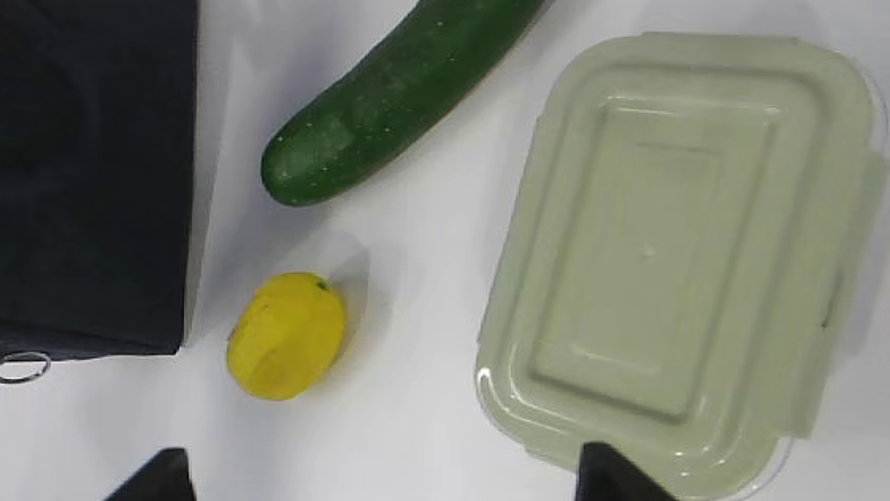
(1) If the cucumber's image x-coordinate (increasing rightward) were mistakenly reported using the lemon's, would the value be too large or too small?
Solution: too small
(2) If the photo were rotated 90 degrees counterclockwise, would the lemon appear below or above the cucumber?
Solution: below
